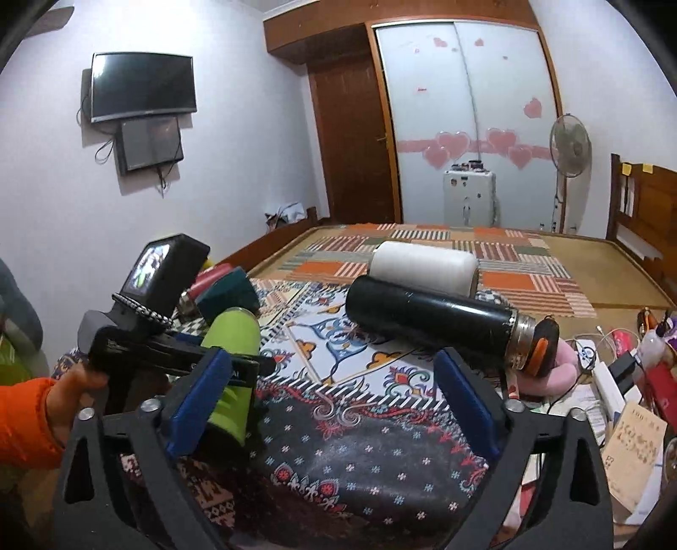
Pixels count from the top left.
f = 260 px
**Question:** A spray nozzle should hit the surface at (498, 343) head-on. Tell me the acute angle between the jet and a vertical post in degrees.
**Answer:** 67

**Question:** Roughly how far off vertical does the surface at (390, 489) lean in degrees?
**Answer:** 90

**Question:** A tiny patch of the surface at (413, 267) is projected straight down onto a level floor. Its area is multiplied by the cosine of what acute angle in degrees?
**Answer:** 45

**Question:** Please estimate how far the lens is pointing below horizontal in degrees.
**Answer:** 23

